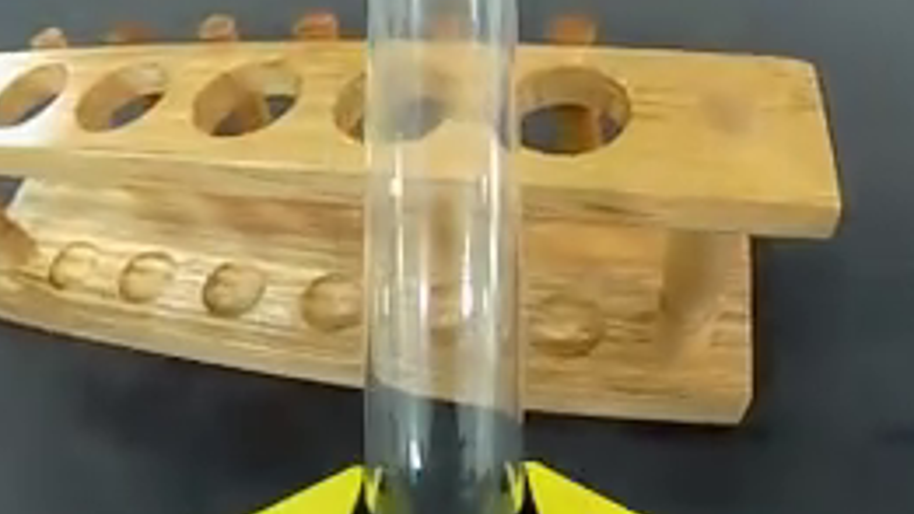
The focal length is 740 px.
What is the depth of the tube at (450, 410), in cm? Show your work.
Real size: about 2.0 cm
Endpoints: (365, 410), (520, 410)
Apparent size = 520 - 365 = 155 px
Depth = focal length * real size / apparent size = 740 * 2.0 / 155 = 9.5 cm
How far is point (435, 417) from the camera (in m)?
0.09
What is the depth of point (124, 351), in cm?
20.2
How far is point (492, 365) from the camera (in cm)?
9.4
